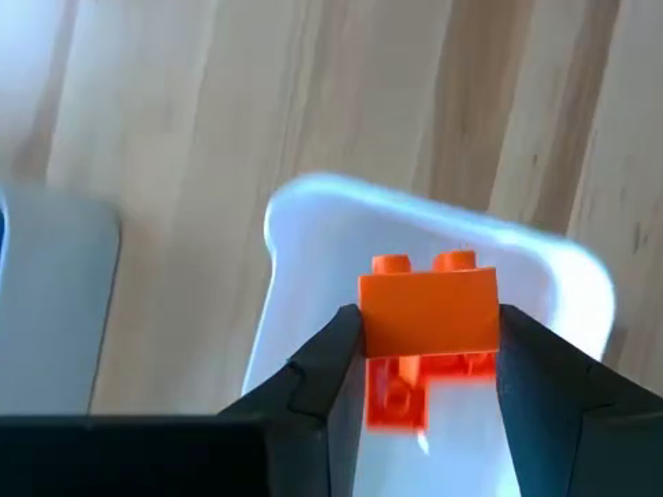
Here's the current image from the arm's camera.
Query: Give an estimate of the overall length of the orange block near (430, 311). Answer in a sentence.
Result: That's around 3.0 cm.
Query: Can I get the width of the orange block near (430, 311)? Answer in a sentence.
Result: My estimate is 1.8 cm.
